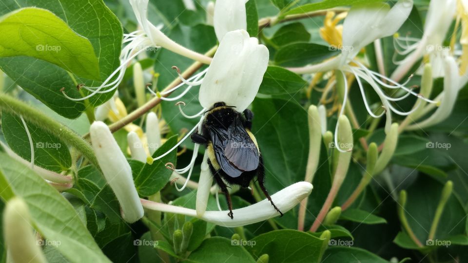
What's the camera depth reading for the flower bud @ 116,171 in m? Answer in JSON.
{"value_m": 0.154}
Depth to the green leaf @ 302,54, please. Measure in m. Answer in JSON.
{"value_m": 0.218}
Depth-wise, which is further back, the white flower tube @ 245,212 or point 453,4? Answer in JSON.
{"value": "point 453,4"}
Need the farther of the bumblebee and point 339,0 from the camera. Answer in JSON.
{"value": "point 339,0"}
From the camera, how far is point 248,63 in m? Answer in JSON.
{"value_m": 0.158}
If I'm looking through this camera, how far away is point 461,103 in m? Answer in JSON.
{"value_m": 0.249}
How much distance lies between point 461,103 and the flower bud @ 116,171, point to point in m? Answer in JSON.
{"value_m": 0.141}
